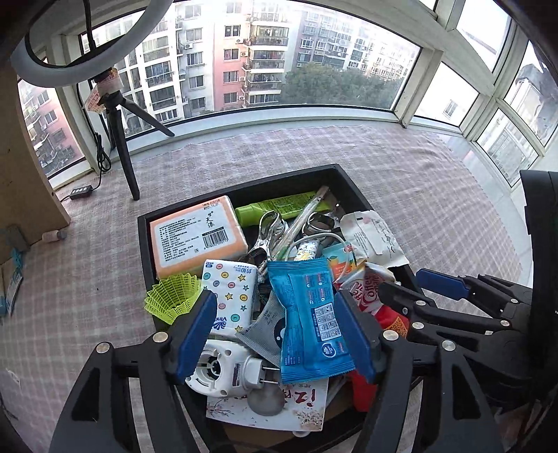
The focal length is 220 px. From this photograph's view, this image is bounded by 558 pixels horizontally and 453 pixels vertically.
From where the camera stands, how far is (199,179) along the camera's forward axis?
0.343 meters

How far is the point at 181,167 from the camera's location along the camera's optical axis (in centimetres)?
35.2

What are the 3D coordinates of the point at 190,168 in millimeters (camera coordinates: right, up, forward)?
(-154, 124, 354)

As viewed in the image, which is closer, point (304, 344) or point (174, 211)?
point (304, 344)

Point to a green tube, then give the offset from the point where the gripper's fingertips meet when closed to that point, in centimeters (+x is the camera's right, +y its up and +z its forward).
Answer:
[282, 205], offset (1.1, 7.9, 17.7)

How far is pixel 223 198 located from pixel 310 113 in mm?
364

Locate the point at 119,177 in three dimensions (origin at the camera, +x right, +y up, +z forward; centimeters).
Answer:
(-31.1, 11.8, 33.1)

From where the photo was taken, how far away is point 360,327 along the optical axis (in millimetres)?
80

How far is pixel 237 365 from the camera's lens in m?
0.145

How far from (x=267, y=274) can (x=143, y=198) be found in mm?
262

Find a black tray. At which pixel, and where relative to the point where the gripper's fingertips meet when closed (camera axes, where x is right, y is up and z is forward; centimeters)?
(146, 250), offset (-15.3, 1.7, 9.1)

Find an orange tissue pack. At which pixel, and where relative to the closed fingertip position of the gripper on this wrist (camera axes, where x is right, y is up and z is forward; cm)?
(195,240), offset (-9.1, 3.0, 10.3)

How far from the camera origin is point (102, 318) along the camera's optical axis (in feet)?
0.689

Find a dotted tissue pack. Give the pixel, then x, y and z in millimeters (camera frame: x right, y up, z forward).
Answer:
[232,299], at (-39, -58, 188)

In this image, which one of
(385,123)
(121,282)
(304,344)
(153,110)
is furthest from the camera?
(385,123)

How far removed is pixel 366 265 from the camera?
0.716 ft

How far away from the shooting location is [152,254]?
225 mm

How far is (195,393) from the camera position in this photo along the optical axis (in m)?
0.160

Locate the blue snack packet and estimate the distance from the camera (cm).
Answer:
(309, 321), 17.9 cm

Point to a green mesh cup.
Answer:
(173, 299)

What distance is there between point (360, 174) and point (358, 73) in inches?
12.25

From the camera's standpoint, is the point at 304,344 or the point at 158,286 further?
the point at 158,286

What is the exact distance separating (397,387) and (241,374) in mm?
134
